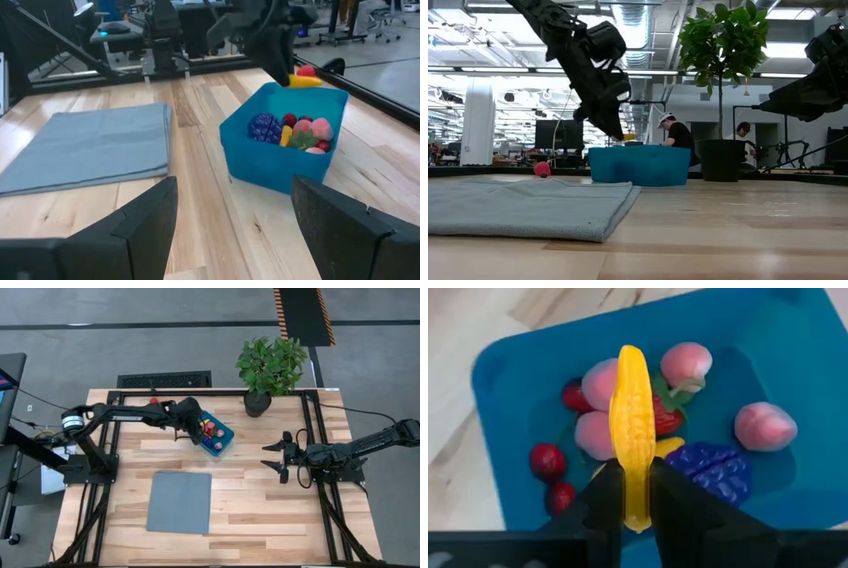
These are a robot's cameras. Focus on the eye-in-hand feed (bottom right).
**Question:** how far do I still have to push forward to be even with the open tupperware at (825, 407)
**Answer:** 7.0 cm from the fingertips.

**Question:** For alignment with the open tupperware at (825, 407), would you move the gripper left or right?
**Answer:** Right, that's it.

